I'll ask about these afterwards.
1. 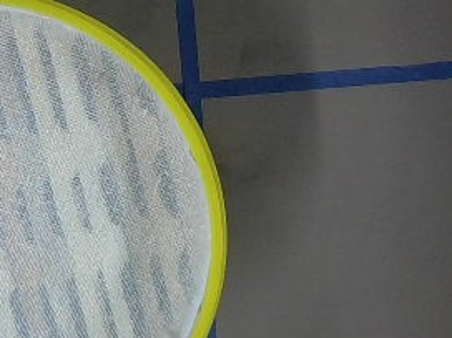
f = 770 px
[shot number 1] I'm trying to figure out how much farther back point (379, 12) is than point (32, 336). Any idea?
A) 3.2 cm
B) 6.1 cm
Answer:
B)
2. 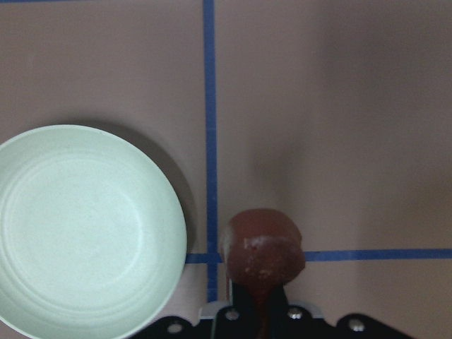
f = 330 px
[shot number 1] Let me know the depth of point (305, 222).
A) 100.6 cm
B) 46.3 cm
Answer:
B)
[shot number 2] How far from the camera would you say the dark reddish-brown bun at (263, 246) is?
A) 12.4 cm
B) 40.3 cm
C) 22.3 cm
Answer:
A)
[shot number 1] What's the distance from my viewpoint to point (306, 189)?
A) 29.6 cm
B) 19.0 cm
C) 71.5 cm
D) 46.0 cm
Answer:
D)
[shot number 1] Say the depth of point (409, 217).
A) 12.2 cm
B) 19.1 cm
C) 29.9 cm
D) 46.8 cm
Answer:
D)
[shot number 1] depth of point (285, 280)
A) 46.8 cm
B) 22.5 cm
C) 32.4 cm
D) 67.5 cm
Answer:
A)
